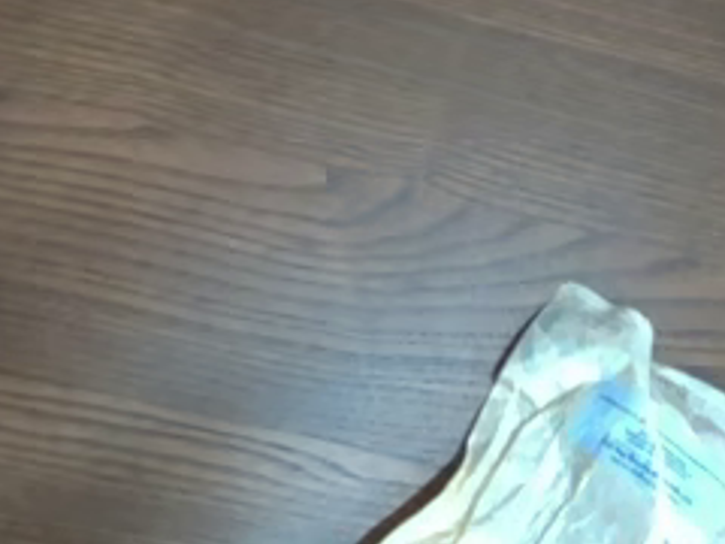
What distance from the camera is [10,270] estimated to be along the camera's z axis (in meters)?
0.425

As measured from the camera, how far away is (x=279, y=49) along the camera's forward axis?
18.25 inches

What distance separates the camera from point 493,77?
18.89 inches

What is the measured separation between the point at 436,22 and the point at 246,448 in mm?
222

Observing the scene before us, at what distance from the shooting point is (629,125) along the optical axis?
19.22 inches

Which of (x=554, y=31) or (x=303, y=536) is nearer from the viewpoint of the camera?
(x=303, y=536)

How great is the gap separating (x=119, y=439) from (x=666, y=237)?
27.5 cm

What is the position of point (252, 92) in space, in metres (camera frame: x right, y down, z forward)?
(-0.052, -0.083, 0.458)

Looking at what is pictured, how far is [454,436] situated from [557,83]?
0.179 meters

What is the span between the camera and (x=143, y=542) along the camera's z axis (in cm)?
41.6

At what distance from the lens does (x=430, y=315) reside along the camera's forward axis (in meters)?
0.455

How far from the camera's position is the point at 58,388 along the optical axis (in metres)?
0.420

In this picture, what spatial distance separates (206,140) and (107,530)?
0.179m

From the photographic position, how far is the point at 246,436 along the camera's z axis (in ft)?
1.414

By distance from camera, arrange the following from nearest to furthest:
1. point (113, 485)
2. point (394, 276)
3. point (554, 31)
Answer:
point (113, 485) < point (394, 276) < point (554, 31)

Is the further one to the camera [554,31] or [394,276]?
[554,31]

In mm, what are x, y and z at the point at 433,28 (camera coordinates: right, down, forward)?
(34, -117, 479)

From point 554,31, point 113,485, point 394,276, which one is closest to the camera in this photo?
point 113,485

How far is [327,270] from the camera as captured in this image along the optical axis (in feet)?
1.475

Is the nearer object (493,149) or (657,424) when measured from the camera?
(657,424)

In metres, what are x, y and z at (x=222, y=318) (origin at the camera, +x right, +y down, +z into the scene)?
(-0.063, 0.021, 0.438)

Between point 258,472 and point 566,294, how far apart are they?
0.166 m

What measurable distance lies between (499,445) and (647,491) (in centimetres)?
6.6
